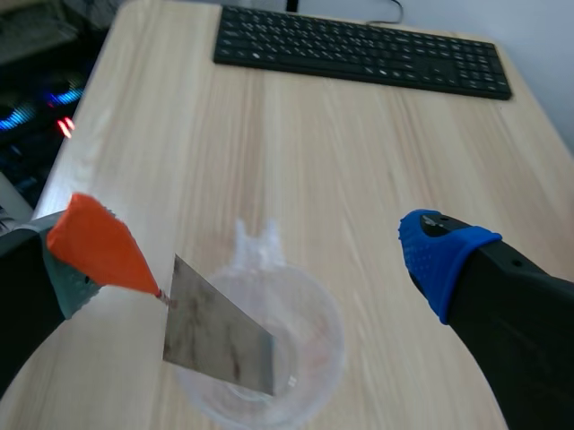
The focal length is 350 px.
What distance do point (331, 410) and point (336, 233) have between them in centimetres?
14.9

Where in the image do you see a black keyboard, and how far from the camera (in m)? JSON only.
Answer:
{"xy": [359, 50], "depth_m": 0.478}

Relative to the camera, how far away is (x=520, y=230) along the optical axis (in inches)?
14.30

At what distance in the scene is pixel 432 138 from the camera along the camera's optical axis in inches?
16.68

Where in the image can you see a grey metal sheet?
(216,335)

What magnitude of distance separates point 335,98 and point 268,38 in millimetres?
126

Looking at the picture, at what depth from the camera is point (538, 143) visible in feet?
1.460

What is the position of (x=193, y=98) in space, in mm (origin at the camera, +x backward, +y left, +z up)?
(-405, 115, 133)

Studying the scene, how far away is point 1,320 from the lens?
0.075 metres

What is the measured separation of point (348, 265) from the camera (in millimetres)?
316

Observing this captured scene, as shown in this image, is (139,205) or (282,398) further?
(139,205)

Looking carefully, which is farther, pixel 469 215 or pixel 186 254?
pixel 469 215

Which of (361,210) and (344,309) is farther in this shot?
(361,210)

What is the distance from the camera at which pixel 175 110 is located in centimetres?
39.1

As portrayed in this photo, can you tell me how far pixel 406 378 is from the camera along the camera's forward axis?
0.269 meters

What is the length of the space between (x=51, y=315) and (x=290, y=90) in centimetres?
39.4

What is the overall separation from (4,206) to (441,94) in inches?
32.64

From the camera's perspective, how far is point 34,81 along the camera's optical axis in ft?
2.369

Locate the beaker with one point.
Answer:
[309, 367]

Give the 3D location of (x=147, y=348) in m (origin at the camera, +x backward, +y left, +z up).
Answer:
(-0.256, 0.107, -0.099)
